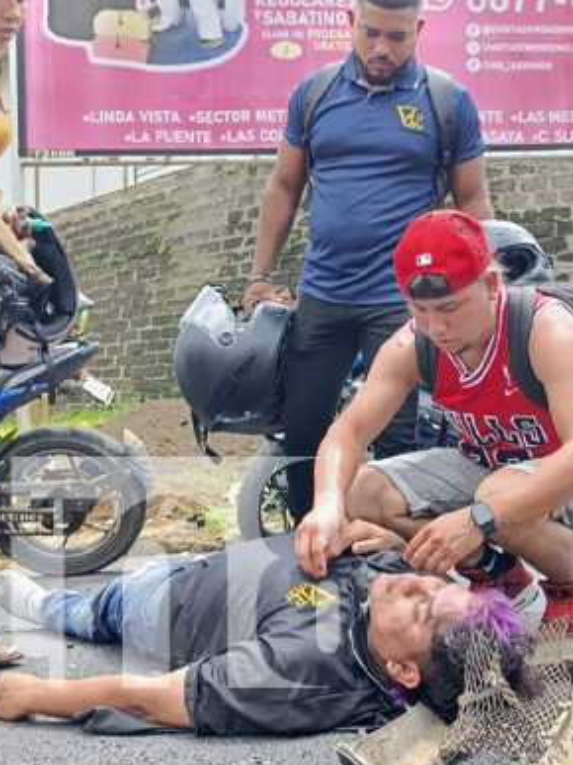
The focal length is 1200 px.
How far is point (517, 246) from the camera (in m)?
3.89
